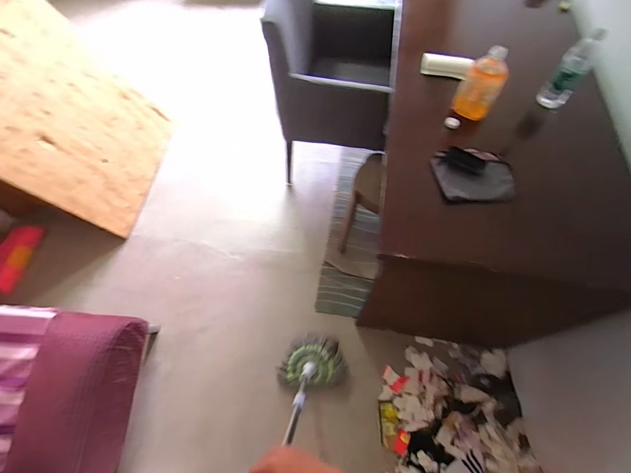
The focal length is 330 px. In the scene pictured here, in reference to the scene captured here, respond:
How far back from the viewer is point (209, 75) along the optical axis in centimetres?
206.7

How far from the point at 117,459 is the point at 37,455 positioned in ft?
0.870

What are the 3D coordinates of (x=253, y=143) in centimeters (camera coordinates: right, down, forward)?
(-37.7, -57.1, 200.8)

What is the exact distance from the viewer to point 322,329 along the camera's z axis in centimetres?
148.0

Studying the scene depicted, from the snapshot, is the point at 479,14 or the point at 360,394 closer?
the point at 360,394

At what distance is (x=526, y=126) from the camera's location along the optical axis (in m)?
1.185

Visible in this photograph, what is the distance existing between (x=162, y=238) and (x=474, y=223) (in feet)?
4.835

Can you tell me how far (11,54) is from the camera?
1367 mm

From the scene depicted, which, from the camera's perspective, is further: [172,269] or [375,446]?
[172,269]

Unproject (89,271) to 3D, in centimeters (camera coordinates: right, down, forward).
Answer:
(-108.1, 16.8, 157.0)

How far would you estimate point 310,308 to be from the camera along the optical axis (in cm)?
152.4

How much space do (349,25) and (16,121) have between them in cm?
145.7

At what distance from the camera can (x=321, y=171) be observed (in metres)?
1.883

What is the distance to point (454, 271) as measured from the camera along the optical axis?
1390 mm

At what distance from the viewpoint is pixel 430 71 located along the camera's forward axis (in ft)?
3.575

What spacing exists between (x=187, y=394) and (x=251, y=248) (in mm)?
704

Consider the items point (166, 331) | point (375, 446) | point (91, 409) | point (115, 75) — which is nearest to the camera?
point (91, 409)

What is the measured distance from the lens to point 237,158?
1.990 m

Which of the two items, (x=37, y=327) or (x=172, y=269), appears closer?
(x=37, y=327)

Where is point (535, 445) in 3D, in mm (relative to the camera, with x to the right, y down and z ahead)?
(808, 766, 1202)

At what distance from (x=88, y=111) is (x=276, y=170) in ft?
3.100

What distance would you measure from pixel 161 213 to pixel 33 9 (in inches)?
39.98

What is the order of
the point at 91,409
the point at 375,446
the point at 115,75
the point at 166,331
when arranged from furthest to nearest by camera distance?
the point at 115,75, the point at 166,331, the point at 375,446, the point at 91,409
